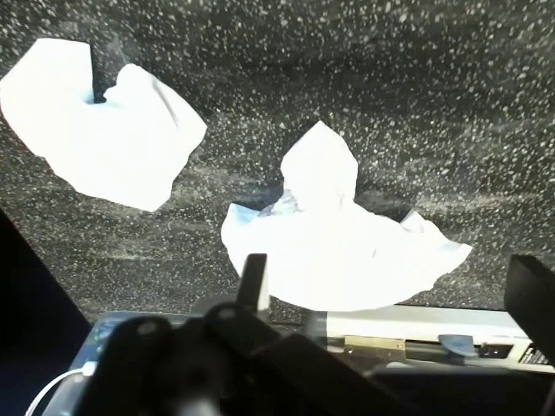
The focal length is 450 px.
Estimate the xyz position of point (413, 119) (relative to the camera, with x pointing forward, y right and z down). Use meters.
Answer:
(0.276, 0.085, -0.056)

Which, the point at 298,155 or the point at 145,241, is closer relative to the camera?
the point at 298,155

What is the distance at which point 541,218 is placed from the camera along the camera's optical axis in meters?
0.317

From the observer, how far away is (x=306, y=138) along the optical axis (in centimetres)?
28.2

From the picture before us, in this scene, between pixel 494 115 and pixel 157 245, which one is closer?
pixel 494 115

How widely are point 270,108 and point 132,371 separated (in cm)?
21.8

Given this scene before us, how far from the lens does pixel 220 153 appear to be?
0.321 meters

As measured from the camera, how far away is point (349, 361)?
0.433m

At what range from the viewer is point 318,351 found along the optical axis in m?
0.093

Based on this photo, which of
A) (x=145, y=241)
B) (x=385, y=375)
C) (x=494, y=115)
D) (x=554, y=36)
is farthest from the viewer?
(x=145, y=241)

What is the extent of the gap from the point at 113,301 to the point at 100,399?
43.9 cm

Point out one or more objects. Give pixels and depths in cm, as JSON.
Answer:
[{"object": "bigger wad", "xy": [339, 259], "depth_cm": 31.9}, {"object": "stapler", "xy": [431, 320], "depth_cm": 41.3}, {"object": "smaller wad", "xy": [102, 137], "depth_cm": 28.3}]

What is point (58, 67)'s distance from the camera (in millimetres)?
277

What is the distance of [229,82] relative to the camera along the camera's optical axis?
10.95 inches

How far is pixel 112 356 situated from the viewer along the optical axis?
10.0 cm

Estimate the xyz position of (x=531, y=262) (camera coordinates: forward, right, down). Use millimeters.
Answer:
(144, 85, 18)

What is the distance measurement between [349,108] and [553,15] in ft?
0.385

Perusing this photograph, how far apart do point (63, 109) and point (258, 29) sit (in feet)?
0.427
